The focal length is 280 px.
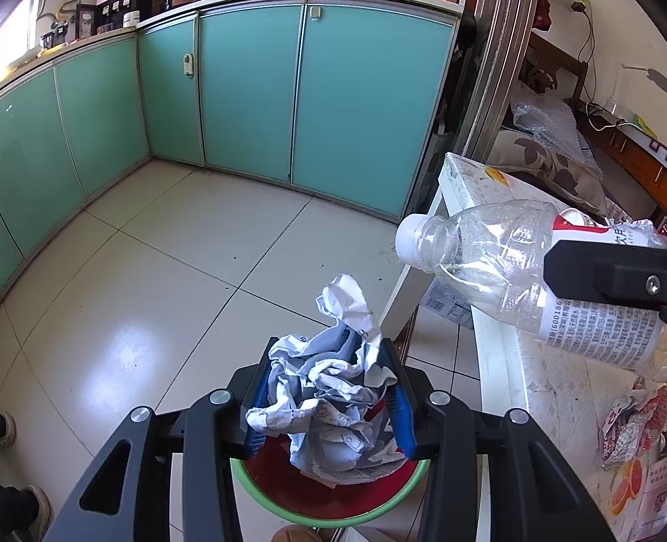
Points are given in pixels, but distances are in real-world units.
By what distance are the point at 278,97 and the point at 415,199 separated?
0.562m

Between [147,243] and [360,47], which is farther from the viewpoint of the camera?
[147,243]

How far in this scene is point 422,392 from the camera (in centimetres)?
8.0

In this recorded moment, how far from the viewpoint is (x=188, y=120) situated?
0.899 m

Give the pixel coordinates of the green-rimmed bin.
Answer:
[330, 512]

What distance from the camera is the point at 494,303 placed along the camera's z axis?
0.097m

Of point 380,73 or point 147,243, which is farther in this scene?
point 147,243

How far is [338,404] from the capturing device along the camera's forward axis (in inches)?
2.93

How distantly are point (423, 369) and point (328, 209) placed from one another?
24.47 inches

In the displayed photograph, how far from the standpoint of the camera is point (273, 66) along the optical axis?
67.0 cm

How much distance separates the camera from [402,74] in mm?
585

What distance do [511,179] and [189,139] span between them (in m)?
1.172

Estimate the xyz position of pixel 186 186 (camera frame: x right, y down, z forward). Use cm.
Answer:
(-60.6, -35.3, 98.2)

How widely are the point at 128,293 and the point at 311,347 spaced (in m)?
0.793

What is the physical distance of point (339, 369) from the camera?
0.250 feet

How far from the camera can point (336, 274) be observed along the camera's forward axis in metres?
0.776

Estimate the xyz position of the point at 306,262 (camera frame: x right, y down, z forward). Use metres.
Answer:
(-0.077, -0.026, 0.790)

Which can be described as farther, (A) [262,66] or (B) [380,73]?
(A) [262,66]
